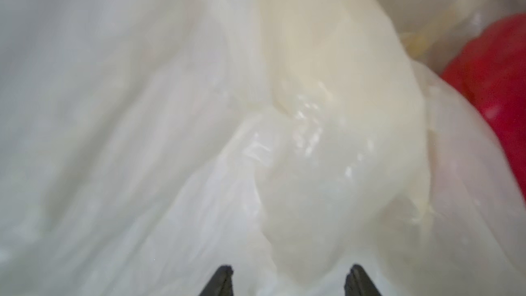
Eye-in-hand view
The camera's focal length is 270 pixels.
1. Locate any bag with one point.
(77, 146)
